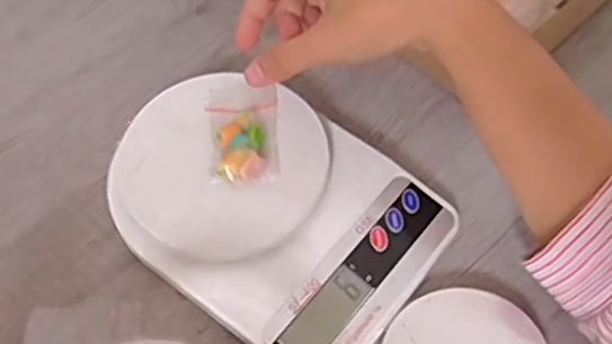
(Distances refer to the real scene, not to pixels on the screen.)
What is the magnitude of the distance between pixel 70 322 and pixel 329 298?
0.138m

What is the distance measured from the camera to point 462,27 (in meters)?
0.320

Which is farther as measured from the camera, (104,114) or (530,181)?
(104,114)

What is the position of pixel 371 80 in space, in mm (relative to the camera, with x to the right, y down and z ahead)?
(42, -58, 463)

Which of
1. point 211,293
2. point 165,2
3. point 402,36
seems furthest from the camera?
point 165,2

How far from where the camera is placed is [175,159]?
15.52 inches

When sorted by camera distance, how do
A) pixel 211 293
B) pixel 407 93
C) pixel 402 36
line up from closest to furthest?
pixel 402 36, pixel 211 293, pixel 407 93

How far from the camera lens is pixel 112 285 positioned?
399 mm

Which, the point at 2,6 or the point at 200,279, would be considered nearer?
the point at 200,279

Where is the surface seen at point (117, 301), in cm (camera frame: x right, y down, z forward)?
(-10.2, 7.0, 39.3)

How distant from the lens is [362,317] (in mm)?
368

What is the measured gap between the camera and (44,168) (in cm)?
43.9

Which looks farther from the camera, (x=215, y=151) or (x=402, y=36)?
(x=215, y=151)

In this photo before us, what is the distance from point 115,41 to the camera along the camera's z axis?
0.489m

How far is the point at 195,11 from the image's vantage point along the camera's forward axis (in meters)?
0.500

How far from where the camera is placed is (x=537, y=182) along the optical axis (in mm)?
331

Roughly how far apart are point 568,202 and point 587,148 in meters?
0.026

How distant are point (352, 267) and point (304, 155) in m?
0.066

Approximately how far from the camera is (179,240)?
0.372m

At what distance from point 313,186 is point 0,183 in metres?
0.190

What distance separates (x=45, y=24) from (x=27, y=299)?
201mm

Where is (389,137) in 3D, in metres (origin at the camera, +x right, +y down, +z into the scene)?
(0.051, -0.021, 0.442)

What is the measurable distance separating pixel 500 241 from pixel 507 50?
12.5 cm
